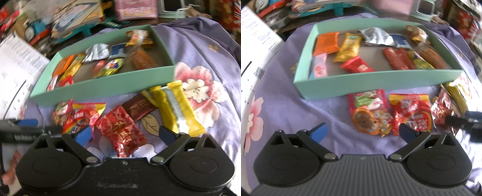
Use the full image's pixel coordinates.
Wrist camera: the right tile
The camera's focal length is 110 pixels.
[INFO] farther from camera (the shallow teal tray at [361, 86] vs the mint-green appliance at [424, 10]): the mint-green appliance
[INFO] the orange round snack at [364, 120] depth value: 17 centimeters
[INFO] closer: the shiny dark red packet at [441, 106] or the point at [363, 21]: the shiny dark red packet at [441, 106]
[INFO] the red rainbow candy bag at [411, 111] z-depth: 18 centimeters
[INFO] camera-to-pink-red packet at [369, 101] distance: 19 centimeters
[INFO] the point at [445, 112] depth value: 19 centimeters
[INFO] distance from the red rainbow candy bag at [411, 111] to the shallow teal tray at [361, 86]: 10 centimeters
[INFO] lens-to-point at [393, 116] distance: 18 centimeters
